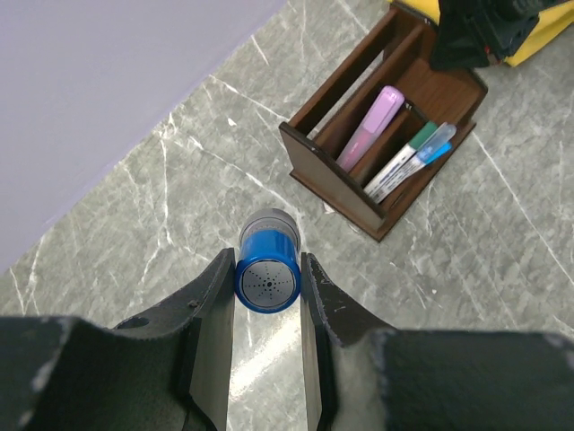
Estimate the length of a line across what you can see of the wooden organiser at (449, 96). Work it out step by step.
Physical size ≈ 19.4 cm
Opposite edges: (319, 197), (428, 63)
Size in the image = √((428 - 319)² + (197 - 63)²) = 173 px
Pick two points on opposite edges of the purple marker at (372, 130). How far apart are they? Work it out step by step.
Physical size ≈ 2.2 cm
Opposite edges: (361, 123), (379, 135)
Size in the image = √((379 - 361)² + (135 - 123)²) = 22 px
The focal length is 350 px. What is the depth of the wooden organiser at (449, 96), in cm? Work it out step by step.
Depth = focal length × physical size / size in the image = 350 × 19.4 / 173 = 39.2 cm
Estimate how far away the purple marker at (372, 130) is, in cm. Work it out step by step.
Depth = focal length × physical size / size in the image = 350 × 2.2 / 22 = 35.0 cm
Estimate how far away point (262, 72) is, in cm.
53.2
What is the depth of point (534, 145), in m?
0.435
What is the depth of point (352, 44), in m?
0.517
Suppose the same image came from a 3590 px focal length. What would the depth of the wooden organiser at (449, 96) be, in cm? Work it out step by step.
Depth = focal length × physical size / size in the image = 3590 × 19.4 / 173 = 402.6 cm
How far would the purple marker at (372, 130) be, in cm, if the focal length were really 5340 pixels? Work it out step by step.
Depth = focal length × physical size / size in the image = 5340 × 2.2 / 22 = 534.0 cm
